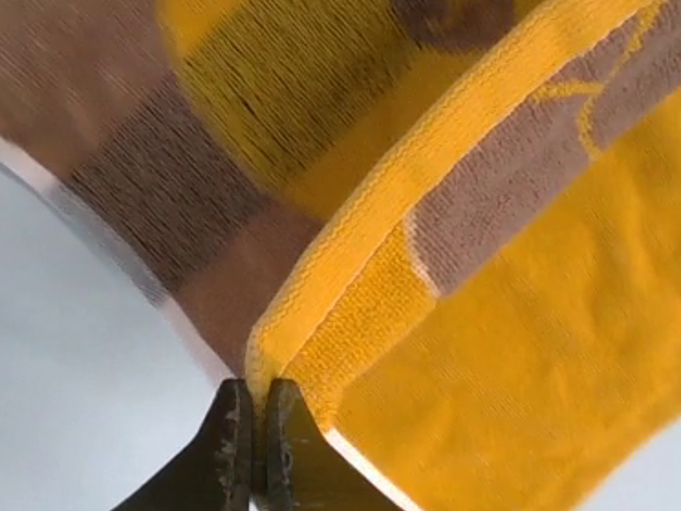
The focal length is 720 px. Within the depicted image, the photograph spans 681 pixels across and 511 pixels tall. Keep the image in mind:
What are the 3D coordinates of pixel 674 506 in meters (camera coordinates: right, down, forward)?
(0.142, 0.107, 0.310)

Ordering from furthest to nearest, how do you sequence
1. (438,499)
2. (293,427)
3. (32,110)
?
(438,499) → (32,110) → (293,427)

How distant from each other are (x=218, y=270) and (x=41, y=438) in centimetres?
8.6

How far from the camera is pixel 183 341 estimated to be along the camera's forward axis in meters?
0.24

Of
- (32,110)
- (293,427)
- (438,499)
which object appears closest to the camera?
(293,427)

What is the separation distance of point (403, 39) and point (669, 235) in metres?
0.13

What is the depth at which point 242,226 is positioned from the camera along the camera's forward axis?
23.1 centimetres

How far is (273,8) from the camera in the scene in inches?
8.58

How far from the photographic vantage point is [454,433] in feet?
0.88

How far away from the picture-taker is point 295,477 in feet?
0.30

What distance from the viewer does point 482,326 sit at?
263 mm

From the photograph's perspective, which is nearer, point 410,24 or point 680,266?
point 410,24

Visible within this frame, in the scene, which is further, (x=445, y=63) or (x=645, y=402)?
(x=645, y=402)

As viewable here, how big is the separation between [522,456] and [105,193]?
184 mm

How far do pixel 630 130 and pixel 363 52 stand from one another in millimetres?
100

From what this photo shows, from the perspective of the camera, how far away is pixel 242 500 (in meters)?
0.09

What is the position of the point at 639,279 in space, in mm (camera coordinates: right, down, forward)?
(110, 9, 276)

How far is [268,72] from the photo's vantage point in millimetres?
222

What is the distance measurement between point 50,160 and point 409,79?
11.4 cm

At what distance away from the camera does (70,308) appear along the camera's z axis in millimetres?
227

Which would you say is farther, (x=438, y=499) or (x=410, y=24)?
(x=438, y=499)

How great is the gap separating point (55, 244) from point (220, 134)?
63 millimetres

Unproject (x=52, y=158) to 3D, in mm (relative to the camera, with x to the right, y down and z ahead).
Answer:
(-88, -30, 214)
